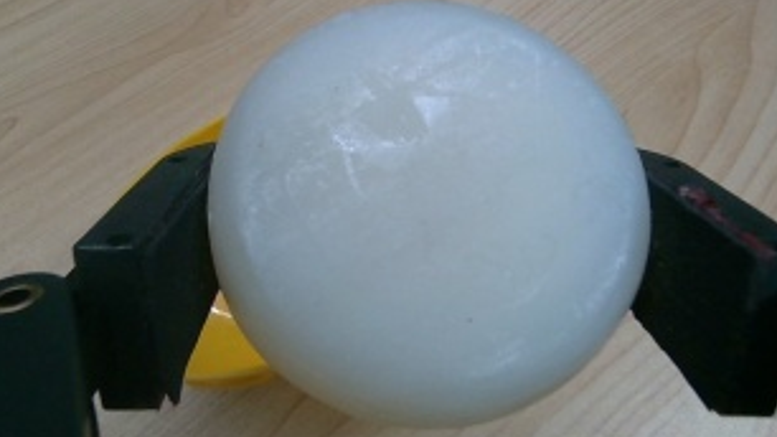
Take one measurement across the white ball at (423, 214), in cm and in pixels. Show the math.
Physical size ≈ 5.7 cm
Edges: (209, 214), (648, 214)
Size in the image = 648 − 209 = 439 px
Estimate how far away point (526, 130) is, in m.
0.069
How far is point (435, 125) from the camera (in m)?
0.067
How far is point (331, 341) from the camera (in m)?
0.062
